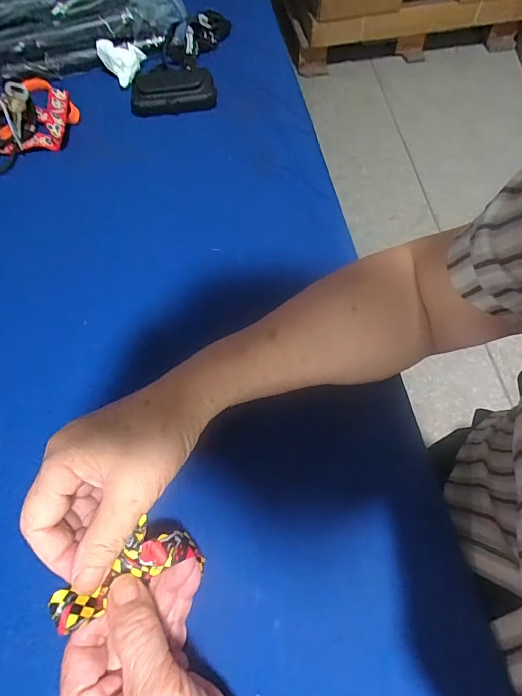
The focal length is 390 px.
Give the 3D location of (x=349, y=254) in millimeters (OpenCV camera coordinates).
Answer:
(94, -100, 422)

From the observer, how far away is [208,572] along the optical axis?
0.29 m

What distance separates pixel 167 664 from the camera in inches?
8.00

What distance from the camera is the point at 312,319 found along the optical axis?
288 mm

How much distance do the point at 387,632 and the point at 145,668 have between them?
6.51 inches

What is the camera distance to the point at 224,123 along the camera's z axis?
50.0 cm

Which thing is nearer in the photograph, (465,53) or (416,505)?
(416,505)

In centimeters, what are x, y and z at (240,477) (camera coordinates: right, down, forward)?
(-1.7, 10.4, 31.6)

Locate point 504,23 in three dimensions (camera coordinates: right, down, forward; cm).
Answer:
(116.1, -155.0, 188.1)

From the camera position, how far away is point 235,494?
0.31m

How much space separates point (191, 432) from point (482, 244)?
0.706 ft

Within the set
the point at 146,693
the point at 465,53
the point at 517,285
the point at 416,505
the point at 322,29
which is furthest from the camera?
the point at 465,53

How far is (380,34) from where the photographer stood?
5.961ft

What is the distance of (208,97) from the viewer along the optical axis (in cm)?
50.7

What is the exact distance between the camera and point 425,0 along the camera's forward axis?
67.33 inches

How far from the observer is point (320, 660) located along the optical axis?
10.41 inches

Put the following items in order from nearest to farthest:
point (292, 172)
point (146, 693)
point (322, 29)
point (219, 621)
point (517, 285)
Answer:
1. point (146, 693)
2. point (517, 285)
3. point (219, 621)
4. point (292, 172)
5. point (322, 29)

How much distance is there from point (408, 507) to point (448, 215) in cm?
142.0

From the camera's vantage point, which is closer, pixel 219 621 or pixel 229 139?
pixel 219 621

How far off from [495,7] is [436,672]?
253.3 centimetres

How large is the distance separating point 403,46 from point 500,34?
1.629 ft

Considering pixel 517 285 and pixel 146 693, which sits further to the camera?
pixel 517 285

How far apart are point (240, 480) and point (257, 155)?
0.38 m
